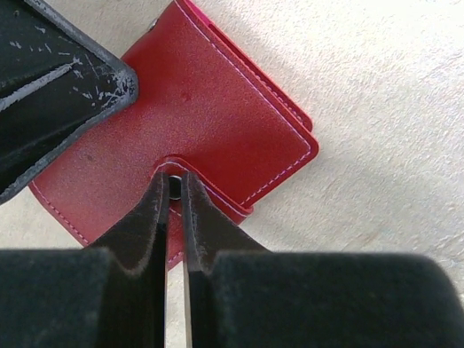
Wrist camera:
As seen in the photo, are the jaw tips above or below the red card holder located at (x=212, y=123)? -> In the photo, the jaw tips are below the red card holder located at (x=212, y=123).
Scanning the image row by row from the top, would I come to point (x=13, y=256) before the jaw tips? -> No.
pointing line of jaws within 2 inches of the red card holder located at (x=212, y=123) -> Yes.
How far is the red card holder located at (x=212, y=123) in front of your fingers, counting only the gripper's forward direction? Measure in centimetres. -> Something like 1.6 centimetres.
